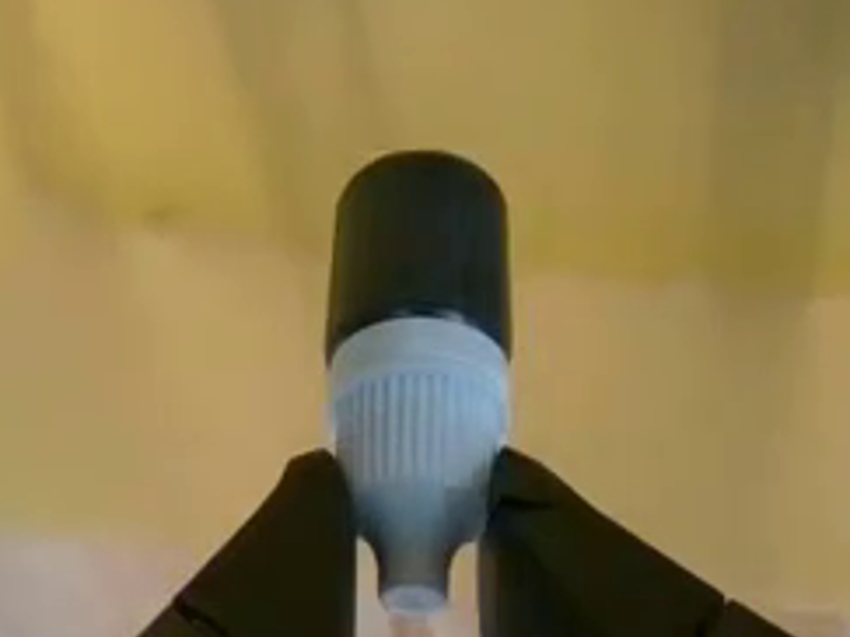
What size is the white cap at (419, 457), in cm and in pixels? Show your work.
Physical size ≈ 2.7 cm
Edges: (419, 320), (419, 614)
Apparent size = 614 − 320 = 294 px
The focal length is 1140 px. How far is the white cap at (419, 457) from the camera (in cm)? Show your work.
Depth = focal length × physical size / apparent size = 1140 × 2.7 / 294 = 10.5 cm
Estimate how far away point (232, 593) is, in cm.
7.7
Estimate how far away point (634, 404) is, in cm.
24.1
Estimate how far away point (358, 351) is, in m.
0.107
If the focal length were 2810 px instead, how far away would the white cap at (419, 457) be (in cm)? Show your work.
Depth = focal length × physical size / apparent size = 2810 × 2.7 / 294 = 25.8 cm
